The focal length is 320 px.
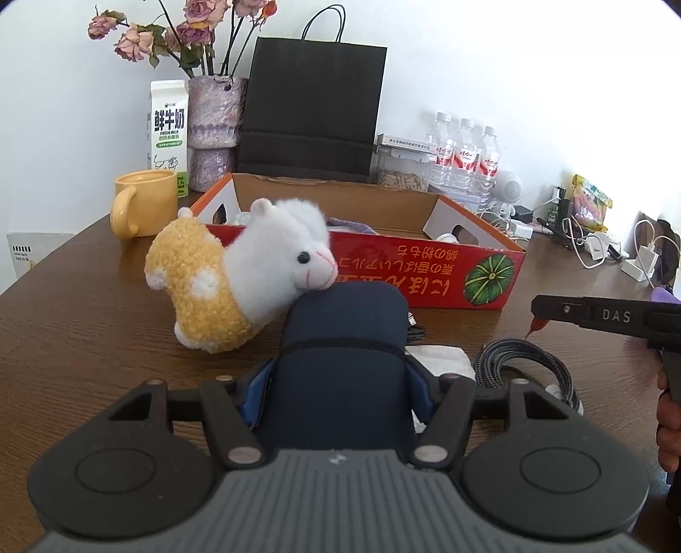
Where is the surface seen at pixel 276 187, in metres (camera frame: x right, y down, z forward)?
(-0.091, -0.140, 0.441)

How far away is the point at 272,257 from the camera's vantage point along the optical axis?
0.173m

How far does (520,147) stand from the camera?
67.2 centimetres

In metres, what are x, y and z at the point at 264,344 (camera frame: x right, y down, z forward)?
(-0.055, 0.044, 0.228)

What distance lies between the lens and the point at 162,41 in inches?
16.15

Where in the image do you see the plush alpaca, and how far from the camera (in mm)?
[247,272], 178 mm

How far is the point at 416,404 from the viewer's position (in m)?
0.113

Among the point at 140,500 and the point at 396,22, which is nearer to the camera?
the point at 140,500

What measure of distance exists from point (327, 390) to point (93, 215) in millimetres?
914

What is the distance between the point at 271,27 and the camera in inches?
20.27

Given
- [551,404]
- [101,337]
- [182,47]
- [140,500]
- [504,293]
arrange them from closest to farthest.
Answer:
[140,500], [551,404], [101,337], [504,293], [182,47]

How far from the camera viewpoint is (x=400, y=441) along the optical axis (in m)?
0.103

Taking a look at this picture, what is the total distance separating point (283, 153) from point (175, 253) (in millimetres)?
449

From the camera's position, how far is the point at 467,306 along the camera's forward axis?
1.011ft

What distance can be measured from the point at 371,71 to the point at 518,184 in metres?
0.438

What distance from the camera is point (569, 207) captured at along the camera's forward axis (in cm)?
68.7

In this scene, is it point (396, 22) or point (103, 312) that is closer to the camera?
point (103, 312)

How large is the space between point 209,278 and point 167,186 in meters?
0.269
